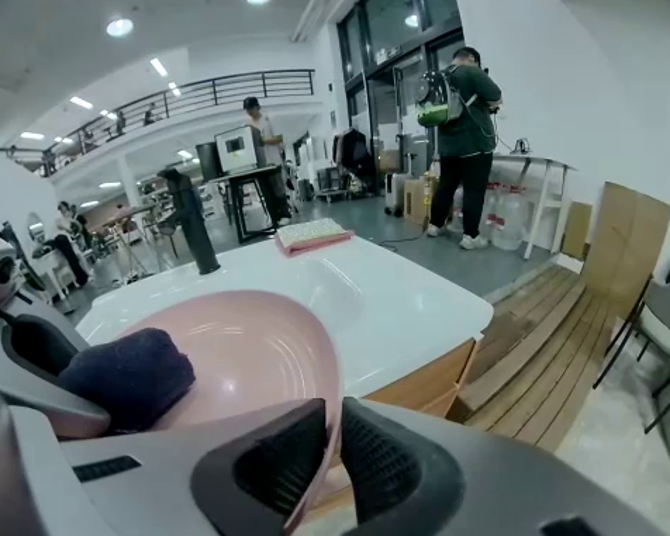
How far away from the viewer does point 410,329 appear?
0.197m

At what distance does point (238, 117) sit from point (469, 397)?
5734 millimetres

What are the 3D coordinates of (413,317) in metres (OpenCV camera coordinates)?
(0.082, 0.050, 0.212)

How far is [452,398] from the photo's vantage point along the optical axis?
0.769ft

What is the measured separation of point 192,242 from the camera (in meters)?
0.350

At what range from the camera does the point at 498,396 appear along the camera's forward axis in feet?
2.104

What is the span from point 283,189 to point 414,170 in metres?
1.734

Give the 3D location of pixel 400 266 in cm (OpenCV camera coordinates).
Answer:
(9.6, -0.3, 30.9)

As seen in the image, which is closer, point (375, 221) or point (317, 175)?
point (375, 221)

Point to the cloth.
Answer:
(133,374)

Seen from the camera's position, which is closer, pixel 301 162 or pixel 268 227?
pixel 268 227

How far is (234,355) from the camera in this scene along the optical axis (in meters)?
0.165

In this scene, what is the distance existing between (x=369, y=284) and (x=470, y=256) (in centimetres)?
157.9

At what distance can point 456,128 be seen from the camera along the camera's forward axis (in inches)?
52.21

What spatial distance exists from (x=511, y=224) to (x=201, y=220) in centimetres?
204.1

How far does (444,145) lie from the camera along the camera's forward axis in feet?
4.896

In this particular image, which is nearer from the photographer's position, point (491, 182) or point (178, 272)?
point (178, 272)

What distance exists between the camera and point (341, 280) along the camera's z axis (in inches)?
11.79
